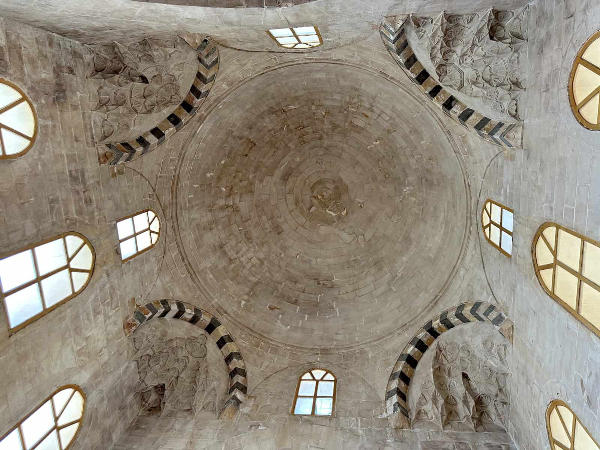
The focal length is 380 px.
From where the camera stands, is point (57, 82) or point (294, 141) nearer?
point (57, 82)

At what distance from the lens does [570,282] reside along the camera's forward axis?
297 inches

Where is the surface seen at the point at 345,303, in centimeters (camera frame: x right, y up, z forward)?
(185, -316, 1546)

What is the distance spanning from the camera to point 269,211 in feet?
54.6

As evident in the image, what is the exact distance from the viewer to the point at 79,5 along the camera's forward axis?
7.79m

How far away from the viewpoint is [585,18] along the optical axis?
20.8 ft

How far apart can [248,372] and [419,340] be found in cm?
614

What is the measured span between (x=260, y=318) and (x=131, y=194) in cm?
662

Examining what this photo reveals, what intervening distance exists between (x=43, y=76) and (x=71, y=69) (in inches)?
36.8

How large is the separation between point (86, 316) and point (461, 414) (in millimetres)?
11186

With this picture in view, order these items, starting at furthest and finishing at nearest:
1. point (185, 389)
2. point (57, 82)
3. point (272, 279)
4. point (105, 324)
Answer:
point (272, 279) > point (185, 389) > point (105, 324) > point (57, 82)

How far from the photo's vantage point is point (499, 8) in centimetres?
839

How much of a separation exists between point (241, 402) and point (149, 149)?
29.1ft

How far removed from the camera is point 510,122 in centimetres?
903

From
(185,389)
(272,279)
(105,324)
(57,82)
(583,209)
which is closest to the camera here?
(583,209)

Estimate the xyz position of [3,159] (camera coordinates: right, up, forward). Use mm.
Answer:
(-5848, 1289, 7570)

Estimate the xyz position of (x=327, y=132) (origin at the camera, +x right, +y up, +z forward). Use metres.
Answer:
(1.15, 3.93, 16.27)

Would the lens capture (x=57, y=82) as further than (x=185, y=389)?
No

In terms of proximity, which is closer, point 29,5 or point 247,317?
point 29,5

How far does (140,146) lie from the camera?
37.6 feet

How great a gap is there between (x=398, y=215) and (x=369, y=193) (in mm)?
1603

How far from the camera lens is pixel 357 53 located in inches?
452

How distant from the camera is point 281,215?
16.8 meters
